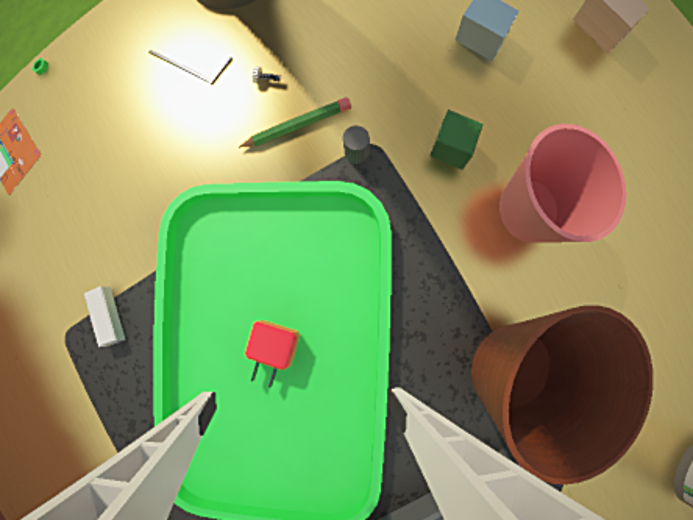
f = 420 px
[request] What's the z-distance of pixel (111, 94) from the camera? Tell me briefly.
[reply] Depth: 0.315 meters.
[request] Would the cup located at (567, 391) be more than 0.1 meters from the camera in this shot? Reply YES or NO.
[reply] YES
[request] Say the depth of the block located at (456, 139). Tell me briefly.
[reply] I'd say 0.268 meters.
